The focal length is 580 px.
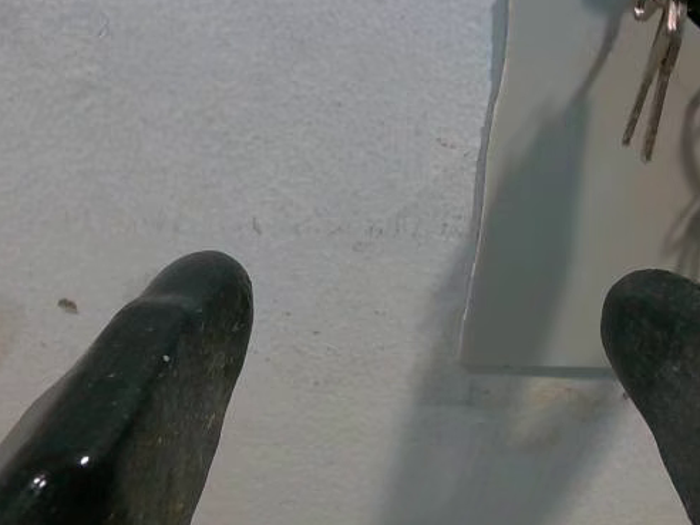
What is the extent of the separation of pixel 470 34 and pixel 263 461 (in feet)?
0.796

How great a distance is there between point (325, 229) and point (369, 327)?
5.6 centimetres

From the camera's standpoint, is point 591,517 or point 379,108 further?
point 591,517

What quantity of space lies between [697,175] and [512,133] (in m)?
0.086

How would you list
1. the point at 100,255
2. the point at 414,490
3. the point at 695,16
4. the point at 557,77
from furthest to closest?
the point at 414,490, the point at 100,255, the point at 557,77, the point at 695,16

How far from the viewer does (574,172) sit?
246 mm

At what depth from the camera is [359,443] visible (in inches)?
12.47

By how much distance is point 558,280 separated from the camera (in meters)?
0.269

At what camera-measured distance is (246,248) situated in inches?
10.59

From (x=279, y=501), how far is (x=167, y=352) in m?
0.294

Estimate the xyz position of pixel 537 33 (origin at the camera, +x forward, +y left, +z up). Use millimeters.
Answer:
(222, -75, 91)

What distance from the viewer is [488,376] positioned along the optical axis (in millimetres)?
297

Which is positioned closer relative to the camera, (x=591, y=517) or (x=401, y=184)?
(x=401, y=184)

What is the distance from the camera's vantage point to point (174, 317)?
2.96 inches

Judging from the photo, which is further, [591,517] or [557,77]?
[591,517]

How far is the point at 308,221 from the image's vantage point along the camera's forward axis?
0.262m

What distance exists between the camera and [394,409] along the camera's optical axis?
30.7 cm

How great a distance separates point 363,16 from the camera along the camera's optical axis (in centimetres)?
22.4

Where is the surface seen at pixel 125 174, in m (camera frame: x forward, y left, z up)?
(0.255, 0.096, 0.038)

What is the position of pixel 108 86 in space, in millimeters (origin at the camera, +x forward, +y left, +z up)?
(239, 98, 72)

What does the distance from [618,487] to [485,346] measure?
0.127 m

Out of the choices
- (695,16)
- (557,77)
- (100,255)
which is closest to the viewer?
(695,16)

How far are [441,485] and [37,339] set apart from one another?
0.740 feet
